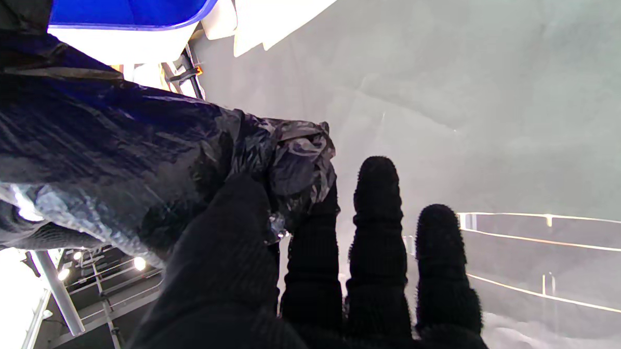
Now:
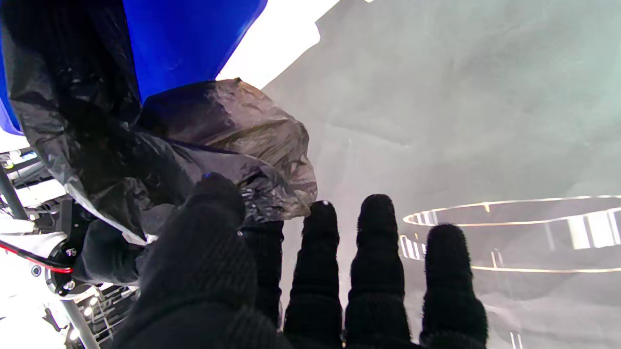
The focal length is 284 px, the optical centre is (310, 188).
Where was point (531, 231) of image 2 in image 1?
[606, 259]
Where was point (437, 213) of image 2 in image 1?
[478, 217]
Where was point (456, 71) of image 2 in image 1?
[547, 39]
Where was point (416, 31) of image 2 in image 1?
out of view
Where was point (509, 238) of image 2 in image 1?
[571, 262]
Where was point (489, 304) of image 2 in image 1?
[524, 333]
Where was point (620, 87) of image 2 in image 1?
out of view
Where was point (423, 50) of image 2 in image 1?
[505, 7]
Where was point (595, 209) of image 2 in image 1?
out of view
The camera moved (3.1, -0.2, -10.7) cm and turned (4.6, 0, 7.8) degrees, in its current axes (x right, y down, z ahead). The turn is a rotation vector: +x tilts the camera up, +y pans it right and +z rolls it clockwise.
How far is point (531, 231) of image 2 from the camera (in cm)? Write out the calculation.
Same point in image 1: (606, 259)
Lens distortion: too large to triangulate
Depth by eye ~ 46.1 cm
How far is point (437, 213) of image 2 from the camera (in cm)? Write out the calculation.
Same point in image 1: (478, 217)
Lens distortion: small
Corrected for the turn = (478, 217) rotated by (-4.6, 0, -7.8) degrees = (483, 217)
Disparity in x = 483 - 437 = 46 px
Pixels from centre = 483 - 310 = 173 px
Depth = (focal length * move right - pixels from centre * move ahead) / disparity = (284 * 3.1 - 173 * (-10.7)) / 46 = (880.4 - (-1851.1)) / 46 = 2731.5 / 46 = 59.4 cm
